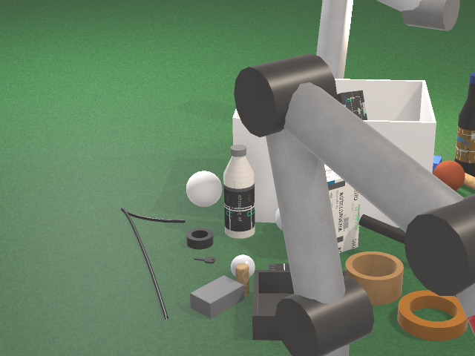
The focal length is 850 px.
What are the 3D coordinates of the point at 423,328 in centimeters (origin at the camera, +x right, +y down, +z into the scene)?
(28.8, 23.3, 131.6)

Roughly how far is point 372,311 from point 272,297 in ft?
1.205

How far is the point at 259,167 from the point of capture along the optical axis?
1651mm

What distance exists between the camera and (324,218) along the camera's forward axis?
105.1 centimetres

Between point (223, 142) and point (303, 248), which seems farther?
point (223, 142)

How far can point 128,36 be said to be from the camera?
10.053 feet

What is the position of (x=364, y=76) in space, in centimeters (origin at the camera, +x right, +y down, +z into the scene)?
(38.6, -31.0, 257.9)

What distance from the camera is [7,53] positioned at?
113.88 inches

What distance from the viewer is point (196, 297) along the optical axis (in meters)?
1.395

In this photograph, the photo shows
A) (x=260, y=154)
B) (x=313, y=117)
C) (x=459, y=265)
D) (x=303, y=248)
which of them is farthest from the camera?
(x=260, y=154)

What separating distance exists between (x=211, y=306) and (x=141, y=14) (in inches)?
86.86

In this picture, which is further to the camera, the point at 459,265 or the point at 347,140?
the point at 347,140

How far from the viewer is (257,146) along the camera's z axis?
1633mm

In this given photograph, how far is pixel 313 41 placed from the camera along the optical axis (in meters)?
2.961

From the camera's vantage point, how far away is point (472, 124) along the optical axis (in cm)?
181.7

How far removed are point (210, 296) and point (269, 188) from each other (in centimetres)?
34.1

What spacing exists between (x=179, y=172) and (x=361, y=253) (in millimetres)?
592
